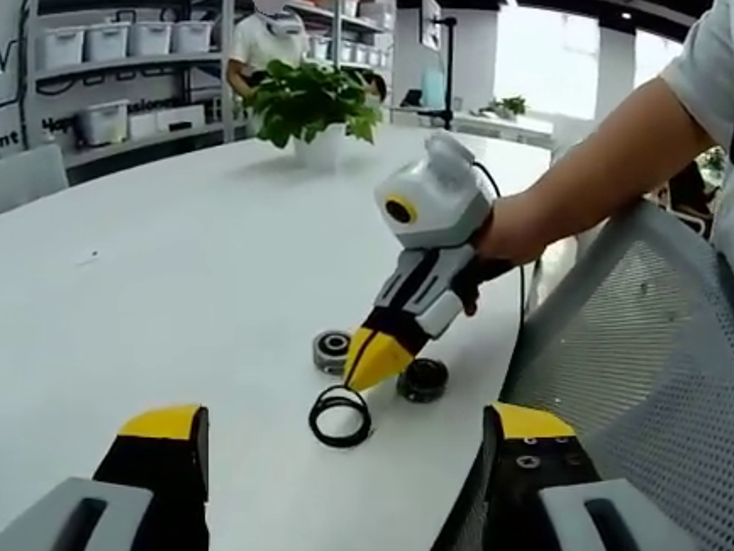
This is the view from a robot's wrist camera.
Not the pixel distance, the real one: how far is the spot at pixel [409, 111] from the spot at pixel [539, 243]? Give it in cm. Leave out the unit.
197.1
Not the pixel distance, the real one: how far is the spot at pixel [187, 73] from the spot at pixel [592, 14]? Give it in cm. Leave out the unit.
544.3
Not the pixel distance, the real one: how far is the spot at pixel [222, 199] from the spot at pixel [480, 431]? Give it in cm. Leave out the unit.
66.5
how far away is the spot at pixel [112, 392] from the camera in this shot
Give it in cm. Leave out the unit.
25.5
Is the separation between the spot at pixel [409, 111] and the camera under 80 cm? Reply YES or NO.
NO
